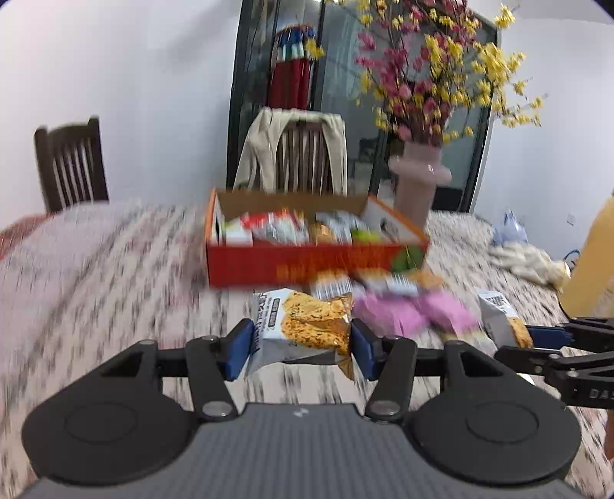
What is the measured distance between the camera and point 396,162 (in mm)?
559

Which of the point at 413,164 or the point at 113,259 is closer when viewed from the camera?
the point at 113,259

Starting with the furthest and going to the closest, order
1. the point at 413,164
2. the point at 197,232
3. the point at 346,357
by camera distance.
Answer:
the point at 413,164, the point at 197,232, the point at 346,357

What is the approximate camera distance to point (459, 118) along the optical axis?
202.3 cm

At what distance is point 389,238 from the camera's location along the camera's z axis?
1.623 feet

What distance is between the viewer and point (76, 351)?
0.701ft

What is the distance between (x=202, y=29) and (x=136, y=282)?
172.8 centimetres

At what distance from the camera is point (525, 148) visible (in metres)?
2.00

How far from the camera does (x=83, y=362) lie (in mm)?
206

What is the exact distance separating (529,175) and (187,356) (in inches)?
118.19

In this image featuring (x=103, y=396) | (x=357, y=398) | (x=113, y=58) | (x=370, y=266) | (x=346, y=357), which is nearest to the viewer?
(x=103, y=396)

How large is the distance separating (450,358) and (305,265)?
0.925 ft

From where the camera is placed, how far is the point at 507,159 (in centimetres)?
214.0

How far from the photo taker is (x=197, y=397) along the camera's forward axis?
0.204ft

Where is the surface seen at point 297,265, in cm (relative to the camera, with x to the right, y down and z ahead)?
(-0.6, 1.3, 35.3)

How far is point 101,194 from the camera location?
2.941ft

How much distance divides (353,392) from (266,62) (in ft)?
6.21

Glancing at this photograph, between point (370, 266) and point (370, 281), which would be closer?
point (370, 281)

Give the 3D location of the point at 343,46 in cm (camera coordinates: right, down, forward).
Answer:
(29.8, -150.3, 166.2)

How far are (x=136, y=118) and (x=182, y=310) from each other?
5.183 ft

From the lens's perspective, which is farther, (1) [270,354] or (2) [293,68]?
(2) [293,68]

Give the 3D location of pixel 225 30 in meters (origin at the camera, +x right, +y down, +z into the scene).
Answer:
(-0.475, -1.382, 1.322)

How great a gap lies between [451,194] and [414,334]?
7.099 feet
